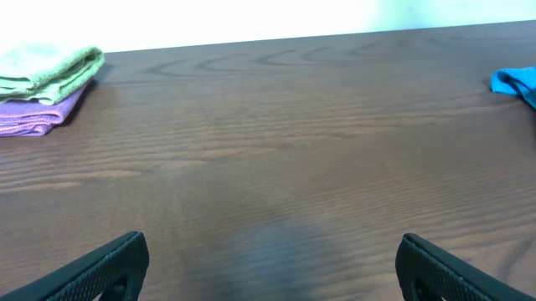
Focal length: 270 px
How far should you strafe to line up with the purple cloth at (28, 118) in centimeters? Use a full sentence.
Measured sideways from the fingers, the position of the purple cloth at (28, 118) is 30.5 centimeters to the left.

What is the distance between the camera and the purple cloth at (28, 118) in centimeters? Use a full sentence.
The camera is separated from the purple cloth at (28, 118) by 34.0 centimeters.

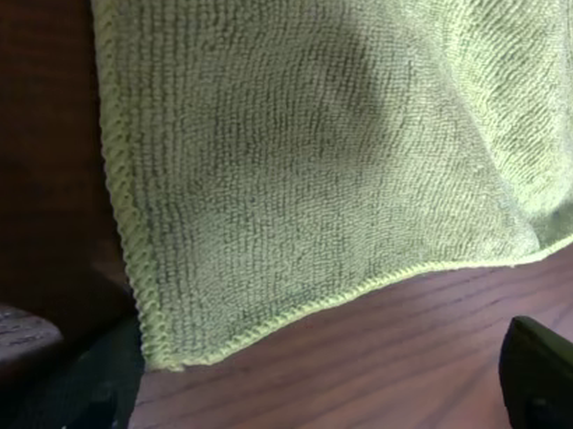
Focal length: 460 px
How far should you strafe to line up with the fabric at (373, 80) in centimeters? Use a full sentence.
Measured sideways from the fingers, the position of the fabric at (373, 80) is 1.6 centimeters to the right.

What is the distance between the camera and the fabric at (373, 80) in centimeters? Use a full sentence.
The camera is separated from the fabric at (373, 80) by 11.8 centimeters.

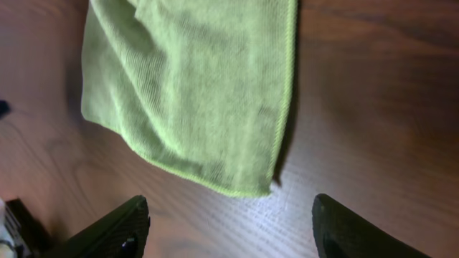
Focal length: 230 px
How far should you strafe to line up with the lime-green cloth at (188, 58) in centimeters? Use a full sentence.
Measured sideways from the fingers, the position of the lime-green cloth at (188, 58) is 3.5 centimeters to the left.

What is the distance between the camera and the lime-green cloth at (188, 58) in centimeters? Use a full sentence.
The camera is separated from the lime-green cloth at (188, 58) by 20.9 centimeters.

